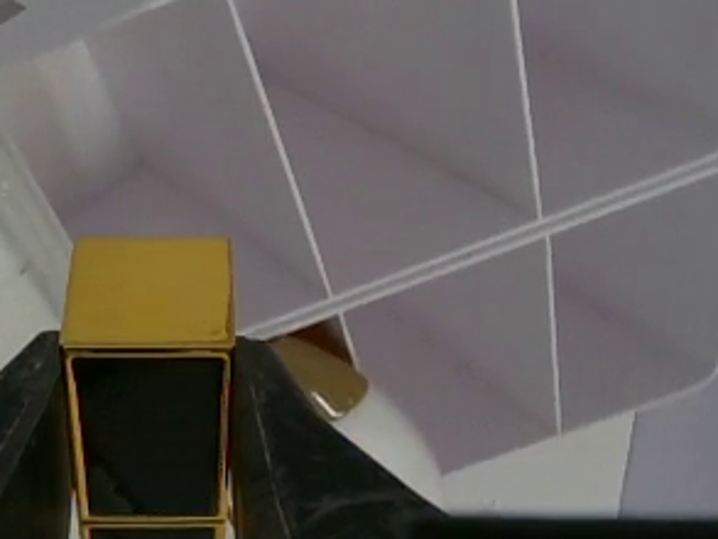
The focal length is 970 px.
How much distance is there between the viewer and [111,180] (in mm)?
284

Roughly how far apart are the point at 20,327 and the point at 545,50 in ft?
0.577

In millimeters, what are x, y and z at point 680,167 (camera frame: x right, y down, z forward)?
(77, -25, 251)

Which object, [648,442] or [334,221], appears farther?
[648,442]

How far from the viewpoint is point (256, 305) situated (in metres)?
0.244

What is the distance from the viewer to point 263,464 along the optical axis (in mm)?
90

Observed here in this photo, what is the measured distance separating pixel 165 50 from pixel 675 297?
0.574ft

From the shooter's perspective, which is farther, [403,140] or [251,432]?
[403,140]

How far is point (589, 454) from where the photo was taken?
65.6cm

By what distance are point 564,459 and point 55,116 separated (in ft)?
1.490

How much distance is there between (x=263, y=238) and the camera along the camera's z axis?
0.248 m

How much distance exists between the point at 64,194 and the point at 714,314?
194 millimetres

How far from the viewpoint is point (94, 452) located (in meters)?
0.133

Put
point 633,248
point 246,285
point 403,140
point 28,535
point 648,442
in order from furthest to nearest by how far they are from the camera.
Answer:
point 648,442
point 633,248
point 403,140
point 246,285
point 28,535

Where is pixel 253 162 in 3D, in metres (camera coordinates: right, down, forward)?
(-0.025, -0.025, 0.222)

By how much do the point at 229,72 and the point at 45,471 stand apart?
0.379ft

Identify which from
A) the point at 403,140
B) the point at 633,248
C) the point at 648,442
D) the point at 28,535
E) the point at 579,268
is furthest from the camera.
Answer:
the point at 648,442

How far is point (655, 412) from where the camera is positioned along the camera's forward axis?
0.661 metres

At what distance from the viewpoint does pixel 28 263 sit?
284mm

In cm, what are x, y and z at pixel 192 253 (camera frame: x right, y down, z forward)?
(-2.4, -0.2, 13.4)

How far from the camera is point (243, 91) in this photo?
199mm

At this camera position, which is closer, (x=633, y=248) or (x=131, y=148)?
(x=131, y=148)
